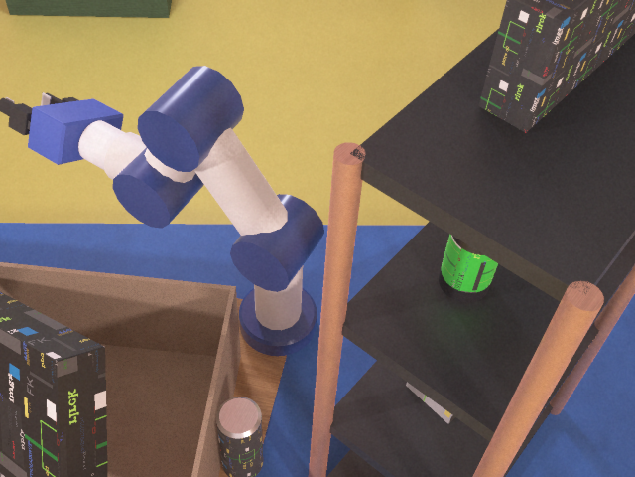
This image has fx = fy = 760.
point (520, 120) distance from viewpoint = 20.5 inches
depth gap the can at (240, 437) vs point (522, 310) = 8.1 inches
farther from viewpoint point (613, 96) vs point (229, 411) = point (229, 411)
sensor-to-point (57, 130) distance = 37.6 inches
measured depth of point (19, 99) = 97.9 inches
